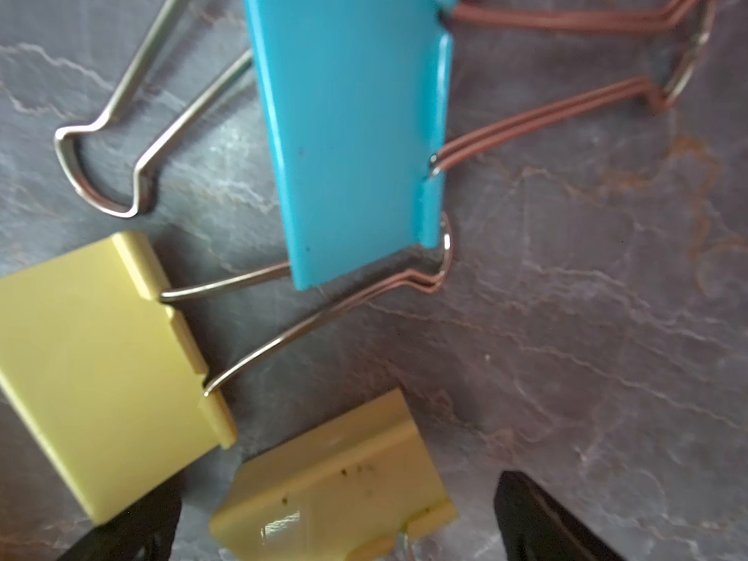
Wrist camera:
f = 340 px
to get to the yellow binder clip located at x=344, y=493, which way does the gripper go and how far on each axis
right by 0.002 metres, up by 0.014 metres, back by 0.009 metres
